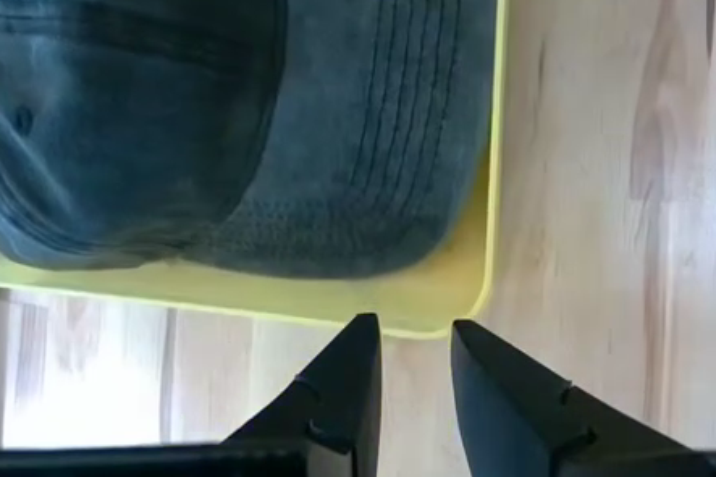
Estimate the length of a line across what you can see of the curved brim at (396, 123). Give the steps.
Actual size ≈ 7.6 cm
Edge pixels: (281, 86), (483, 152)
Size in pixels = sqrt((483 - 281)^2 + (152 - 86)^2) = 213 px
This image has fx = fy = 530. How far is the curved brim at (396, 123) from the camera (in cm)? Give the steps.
Depth = focal length * actual size / size in pixels = 530 * 7.6 / 213 = 18.9 cm
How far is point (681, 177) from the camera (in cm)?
17.8
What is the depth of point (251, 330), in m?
0.236
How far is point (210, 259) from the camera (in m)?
0.219
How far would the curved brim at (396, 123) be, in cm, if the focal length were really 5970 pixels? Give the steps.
Depth = focal length * actual size / size in pixels = 5970 * 7.6 / 213 = 213.0 cm
